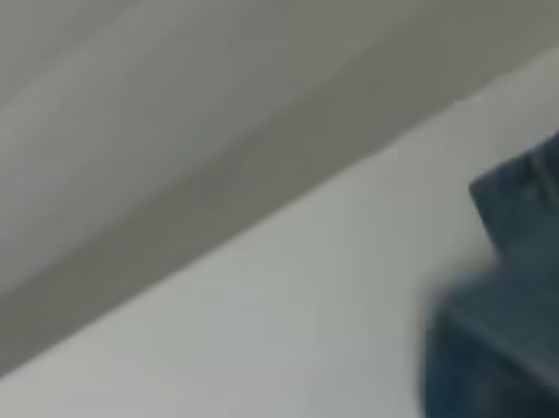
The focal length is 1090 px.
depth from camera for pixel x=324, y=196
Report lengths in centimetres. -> 27.8 centimetres from the camera.
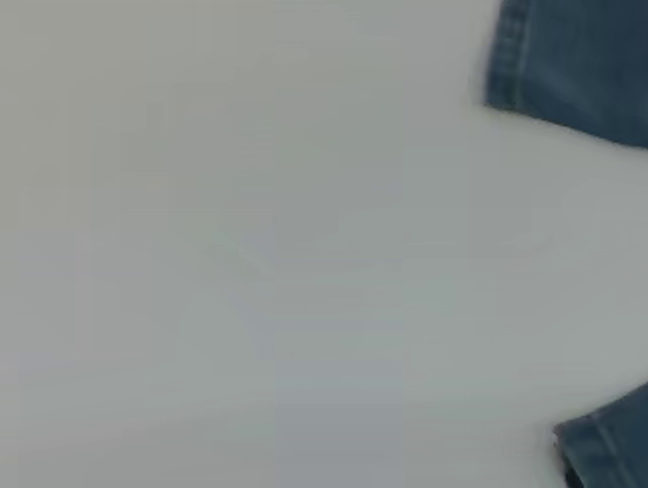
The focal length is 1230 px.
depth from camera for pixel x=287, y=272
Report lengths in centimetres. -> 55.9 centimetres from the camera.
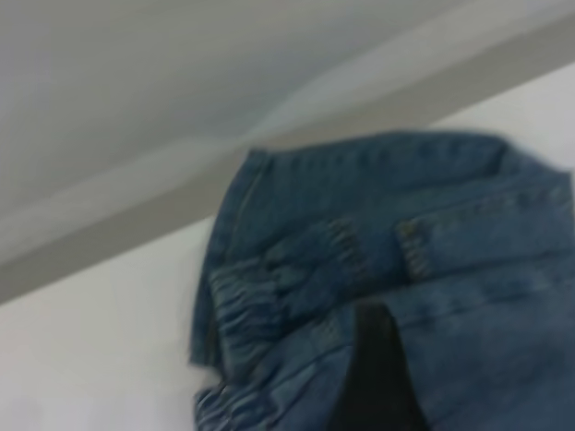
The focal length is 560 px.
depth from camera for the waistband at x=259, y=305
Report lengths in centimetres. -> 42.1 centimetres from the camera.
